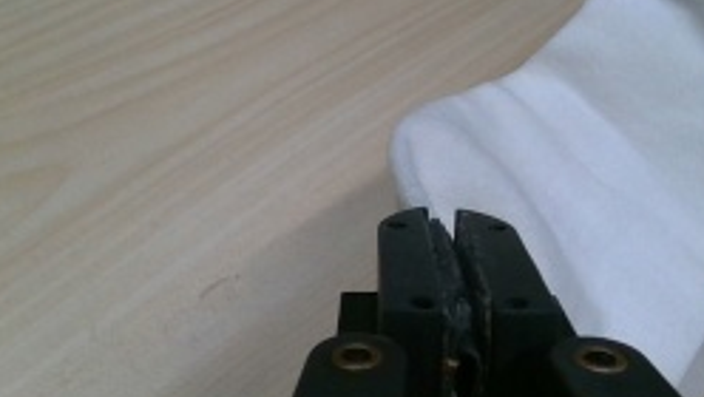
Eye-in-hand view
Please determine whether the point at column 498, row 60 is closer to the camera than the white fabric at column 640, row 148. No.
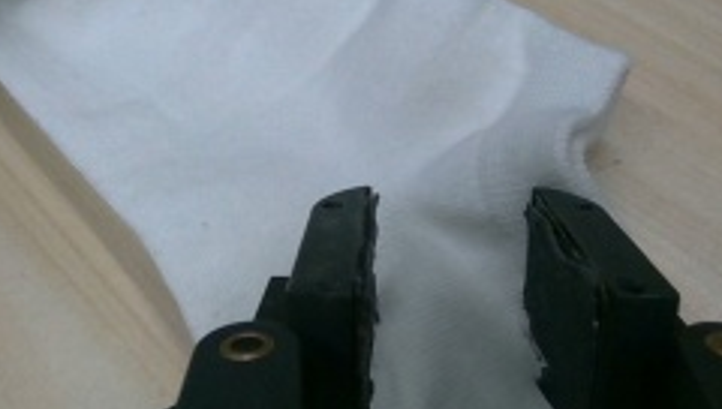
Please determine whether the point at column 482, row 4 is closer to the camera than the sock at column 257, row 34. Yes.
